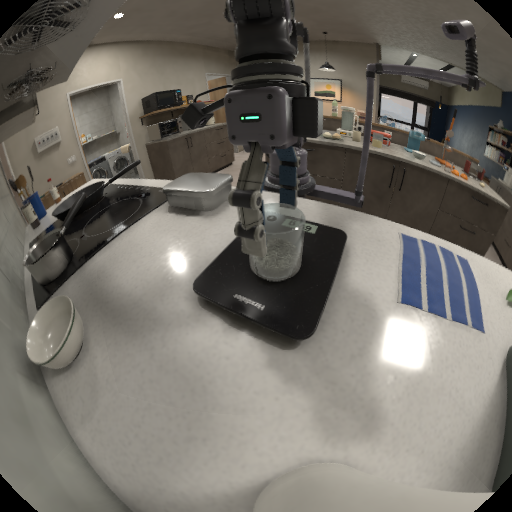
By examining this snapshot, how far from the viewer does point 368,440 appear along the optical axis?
0.114 metres

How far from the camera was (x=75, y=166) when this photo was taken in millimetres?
1653

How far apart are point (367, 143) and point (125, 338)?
2.065 ft

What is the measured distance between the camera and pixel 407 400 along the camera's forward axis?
0.133 meters

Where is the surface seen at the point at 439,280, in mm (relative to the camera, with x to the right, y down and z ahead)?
(311, 42, 242)

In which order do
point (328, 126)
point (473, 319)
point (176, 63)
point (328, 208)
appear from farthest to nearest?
point (176, 63), point (328, 126), point (328, 208), point (473, 319)

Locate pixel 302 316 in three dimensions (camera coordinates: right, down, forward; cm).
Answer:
(5.2, 6.7, 21.5)

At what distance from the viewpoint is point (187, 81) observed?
2.526 m

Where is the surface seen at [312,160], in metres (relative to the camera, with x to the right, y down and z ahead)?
(0.428, -0.723, 1.378)

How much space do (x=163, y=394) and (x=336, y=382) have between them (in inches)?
7.21

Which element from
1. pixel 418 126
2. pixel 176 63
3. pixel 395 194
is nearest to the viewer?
pixel 395 194

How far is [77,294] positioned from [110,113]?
5.830 metres

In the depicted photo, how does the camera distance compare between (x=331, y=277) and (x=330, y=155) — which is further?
(x=330, y=155)

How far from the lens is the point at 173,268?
0.313 m

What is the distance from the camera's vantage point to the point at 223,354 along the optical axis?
204 mm

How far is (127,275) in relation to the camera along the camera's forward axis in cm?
30.6

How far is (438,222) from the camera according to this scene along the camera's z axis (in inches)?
42.69

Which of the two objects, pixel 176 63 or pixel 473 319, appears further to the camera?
pixel 176 63

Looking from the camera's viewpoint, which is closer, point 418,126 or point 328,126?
point 328,126

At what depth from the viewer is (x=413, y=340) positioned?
18.4cm

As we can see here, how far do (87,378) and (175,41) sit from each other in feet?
14.171

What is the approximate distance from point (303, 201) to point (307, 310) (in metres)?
0.303

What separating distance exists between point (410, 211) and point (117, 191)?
1801 mm
